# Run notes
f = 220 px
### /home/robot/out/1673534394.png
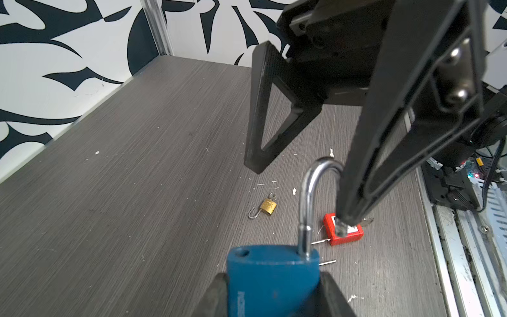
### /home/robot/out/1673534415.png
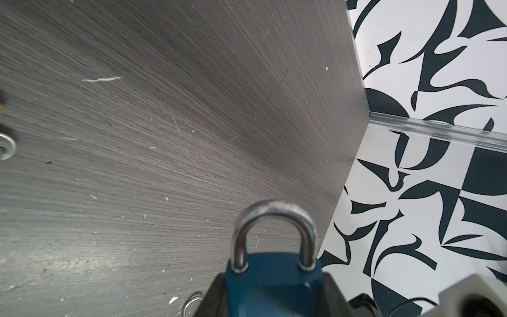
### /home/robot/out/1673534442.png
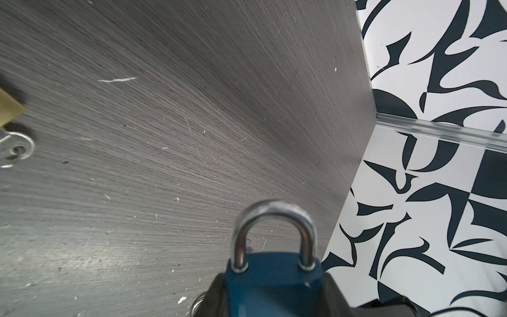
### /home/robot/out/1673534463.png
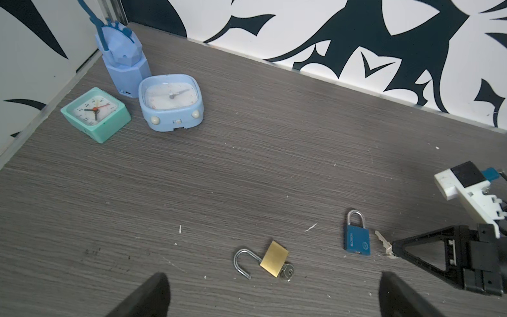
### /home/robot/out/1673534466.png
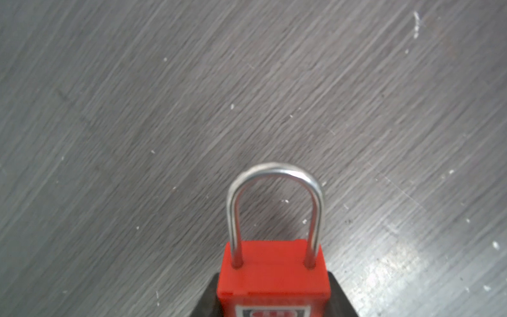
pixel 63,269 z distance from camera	0.147 m
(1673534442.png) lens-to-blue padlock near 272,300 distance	0.078 m
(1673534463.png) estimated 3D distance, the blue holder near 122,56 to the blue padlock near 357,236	0.428 m
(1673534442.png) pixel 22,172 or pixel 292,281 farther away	pixel 22,172
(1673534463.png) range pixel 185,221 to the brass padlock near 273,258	0.131 m
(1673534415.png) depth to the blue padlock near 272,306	0.079 m
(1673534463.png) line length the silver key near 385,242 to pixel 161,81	0.437 m
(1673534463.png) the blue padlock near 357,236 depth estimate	0.307 m
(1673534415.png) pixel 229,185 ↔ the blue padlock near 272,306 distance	0.219 m
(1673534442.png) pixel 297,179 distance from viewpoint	0.406 m
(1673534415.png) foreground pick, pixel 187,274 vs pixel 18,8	pixel 18,8
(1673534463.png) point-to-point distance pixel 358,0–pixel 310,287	0.481 m
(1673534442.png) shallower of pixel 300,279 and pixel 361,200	pixel 300,279
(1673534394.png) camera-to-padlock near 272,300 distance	0.082 m
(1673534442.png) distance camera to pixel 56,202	0.163 m
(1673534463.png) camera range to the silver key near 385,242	0.318 m
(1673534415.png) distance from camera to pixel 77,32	0.154 m
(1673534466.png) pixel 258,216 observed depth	0.122 m
